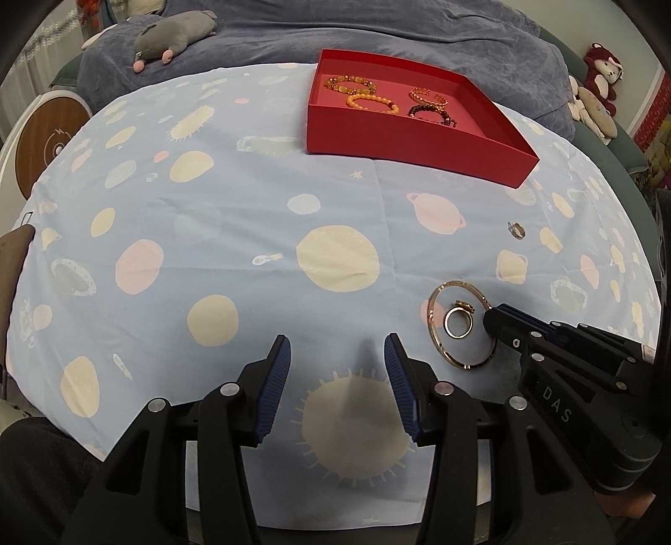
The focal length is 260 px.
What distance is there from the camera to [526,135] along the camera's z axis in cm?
33.0

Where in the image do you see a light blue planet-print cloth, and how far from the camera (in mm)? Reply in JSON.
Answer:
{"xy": [209, 236], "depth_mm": 165}

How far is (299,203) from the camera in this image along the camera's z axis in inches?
7.29

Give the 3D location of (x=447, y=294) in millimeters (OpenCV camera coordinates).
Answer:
(75, 15, 161)

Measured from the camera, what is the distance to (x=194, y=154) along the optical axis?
0.206m

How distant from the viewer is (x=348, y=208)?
0.612ft

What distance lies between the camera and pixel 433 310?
0.155 meters

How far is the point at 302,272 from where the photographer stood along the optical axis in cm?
15.9

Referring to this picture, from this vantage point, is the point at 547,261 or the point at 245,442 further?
the point at 547,261

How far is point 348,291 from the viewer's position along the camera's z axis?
0.156m

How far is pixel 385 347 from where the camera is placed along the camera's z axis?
0.121 meters

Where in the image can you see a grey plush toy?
(177, 36)

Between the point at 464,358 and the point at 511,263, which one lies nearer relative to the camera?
the point at 464,358

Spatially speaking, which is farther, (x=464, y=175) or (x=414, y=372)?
(x=464, y=175)

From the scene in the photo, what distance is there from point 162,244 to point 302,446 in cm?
16.4

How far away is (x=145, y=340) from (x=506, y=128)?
1.353 ft

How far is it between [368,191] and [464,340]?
132 millimetres

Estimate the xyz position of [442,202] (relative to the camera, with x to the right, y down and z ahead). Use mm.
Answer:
(90, -60, 201)

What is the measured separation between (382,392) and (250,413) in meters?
0.083
